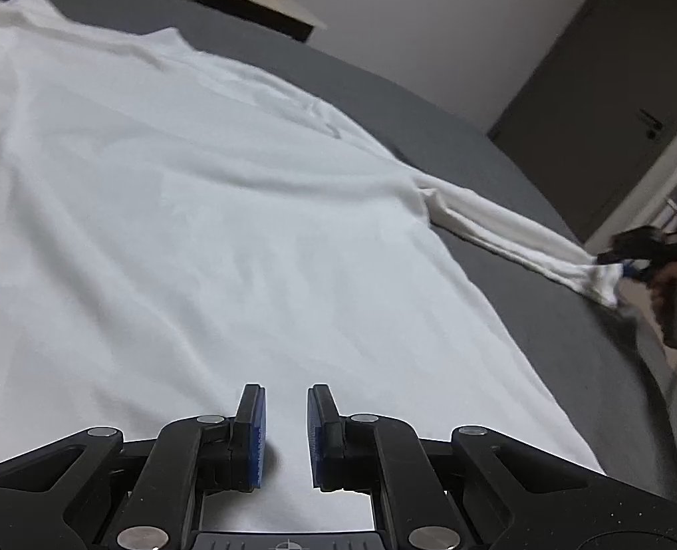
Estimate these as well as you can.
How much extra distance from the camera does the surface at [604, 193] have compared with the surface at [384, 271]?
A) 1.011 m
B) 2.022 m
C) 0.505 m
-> B
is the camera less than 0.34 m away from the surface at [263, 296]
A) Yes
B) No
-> A
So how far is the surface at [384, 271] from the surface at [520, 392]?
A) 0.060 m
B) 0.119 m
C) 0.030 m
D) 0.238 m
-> B
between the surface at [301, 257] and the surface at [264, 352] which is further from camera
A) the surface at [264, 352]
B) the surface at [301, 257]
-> B
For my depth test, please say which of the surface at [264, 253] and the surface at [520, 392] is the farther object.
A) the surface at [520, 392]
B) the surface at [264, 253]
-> A
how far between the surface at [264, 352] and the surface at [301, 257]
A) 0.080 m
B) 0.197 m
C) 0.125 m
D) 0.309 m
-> A
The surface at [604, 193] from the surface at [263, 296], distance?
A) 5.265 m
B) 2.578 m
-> B
